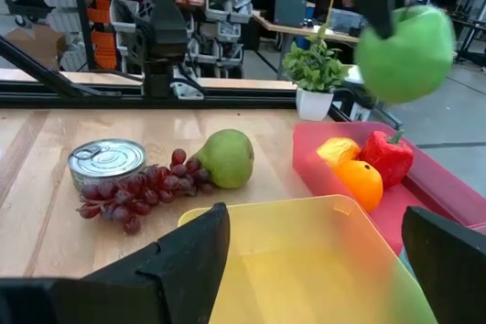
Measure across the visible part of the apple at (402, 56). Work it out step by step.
Physical span: about 7.8 cm
Endpoints: (362, 74), (453, 34)
Apparent span = sqrt((453 - 362)^2 + (74 - 34)^2) = 99 px
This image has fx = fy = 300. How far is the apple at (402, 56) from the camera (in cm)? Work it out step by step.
Distance = focal length * physical span / apparent span = 300 * 7.8 / 99 = 23.6 cm
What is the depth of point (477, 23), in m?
5.006
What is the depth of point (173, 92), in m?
0.582
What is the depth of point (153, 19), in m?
0.474
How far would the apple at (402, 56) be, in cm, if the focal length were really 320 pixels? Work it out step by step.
Distance = focal length * physical span / apparent span = 320 * 7.8 / 99 = 25.2 cm
